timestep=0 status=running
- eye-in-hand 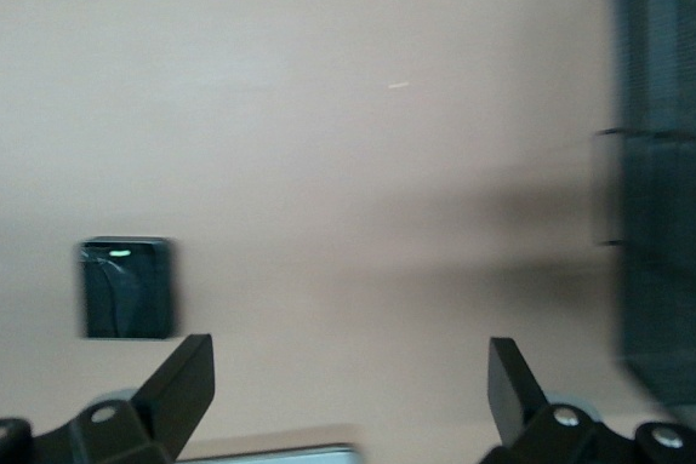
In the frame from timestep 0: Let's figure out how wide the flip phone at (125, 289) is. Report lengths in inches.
3.0
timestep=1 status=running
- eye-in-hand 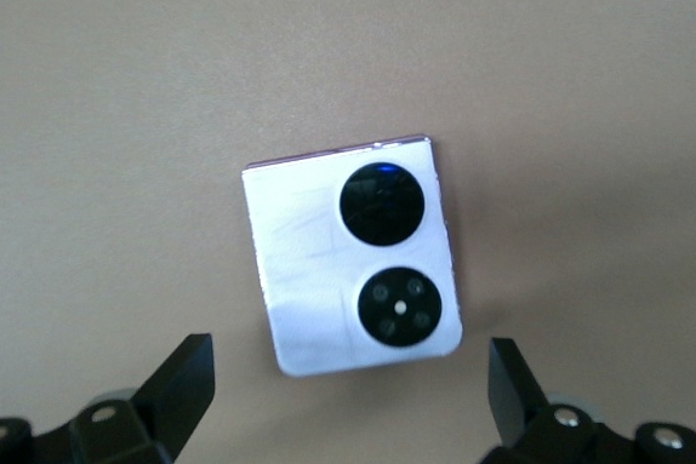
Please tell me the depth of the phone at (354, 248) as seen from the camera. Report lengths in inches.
7.0
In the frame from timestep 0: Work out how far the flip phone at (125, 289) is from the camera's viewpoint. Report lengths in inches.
15.0
